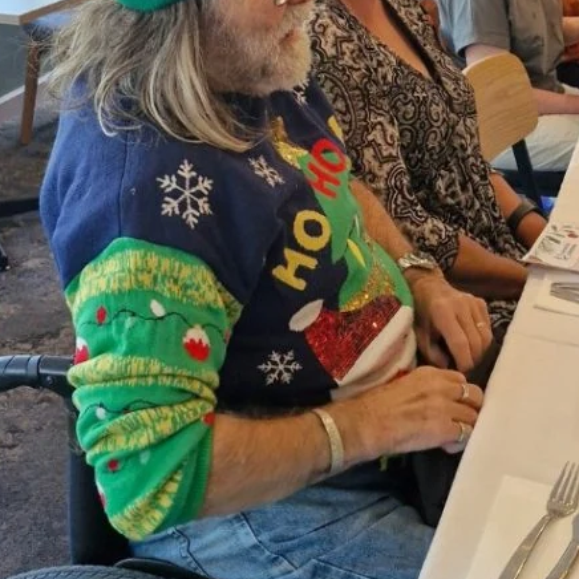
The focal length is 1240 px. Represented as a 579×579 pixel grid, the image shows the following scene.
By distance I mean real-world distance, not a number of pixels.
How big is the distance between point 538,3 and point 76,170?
6.84 feet

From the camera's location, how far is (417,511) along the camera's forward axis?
4.30 feet

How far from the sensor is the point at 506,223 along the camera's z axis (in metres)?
2.17

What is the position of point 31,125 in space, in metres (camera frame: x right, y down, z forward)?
(-0.96, -0.61, 4.62)

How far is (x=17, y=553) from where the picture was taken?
223 cm

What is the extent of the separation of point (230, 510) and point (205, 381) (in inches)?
5.1

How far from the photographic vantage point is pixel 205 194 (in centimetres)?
114

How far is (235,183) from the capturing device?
3.84ft

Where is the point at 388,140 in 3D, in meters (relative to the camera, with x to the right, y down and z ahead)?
(0.15, -0.22, 1.84)

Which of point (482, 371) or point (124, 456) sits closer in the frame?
point (124, 456)

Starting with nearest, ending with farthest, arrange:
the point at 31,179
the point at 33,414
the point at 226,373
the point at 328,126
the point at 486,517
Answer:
1. the point at 486,517
2. the point at 226,373
3. the point at 328,126
4. the point at 33,414
5. the point at 31,179

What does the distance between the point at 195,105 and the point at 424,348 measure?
0.52 meters

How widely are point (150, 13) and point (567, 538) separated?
66 centimetres

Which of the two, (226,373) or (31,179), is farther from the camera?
(31,179)

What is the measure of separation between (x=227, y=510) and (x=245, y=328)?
18 centimetres

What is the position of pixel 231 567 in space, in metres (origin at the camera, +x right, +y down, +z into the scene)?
(-0.06, 0.28, 1.28)

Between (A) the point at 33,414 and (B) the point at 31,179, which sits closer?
(A) the point at 33,414

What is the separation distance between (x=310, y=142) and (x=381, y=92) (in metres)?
0.50

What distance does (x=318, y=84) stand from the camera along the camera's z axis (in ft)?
5.50

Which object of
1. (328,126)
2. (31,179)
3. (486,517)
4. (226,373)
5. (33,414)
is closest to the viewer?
(486,517)

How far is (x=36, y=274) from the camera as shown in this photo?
3461mm

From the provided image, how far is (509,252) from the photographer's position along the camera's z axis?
2.11m

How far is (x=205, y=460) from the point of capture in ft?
3.61
